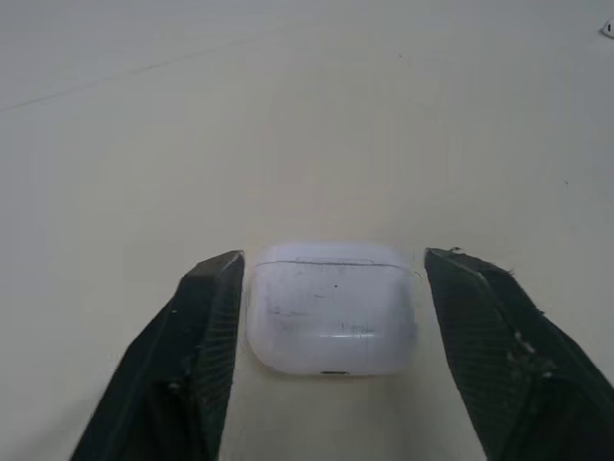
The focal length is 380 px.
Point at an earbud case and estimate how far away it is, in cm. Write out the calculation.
Location: (330, 306)
Edges: (247, 308), (413, 308)
Size in pixels = 413 - 247 = 166 px
Physical size ≈ 4.7 cm
Distance from the camera = focal length · physical size / size in pixels = 380 · 4.7 / 166 = 10.8 cm
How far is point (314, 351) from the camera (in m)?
0.10
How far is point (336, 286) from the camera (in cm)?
10.5
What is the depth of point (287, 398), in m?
0.11
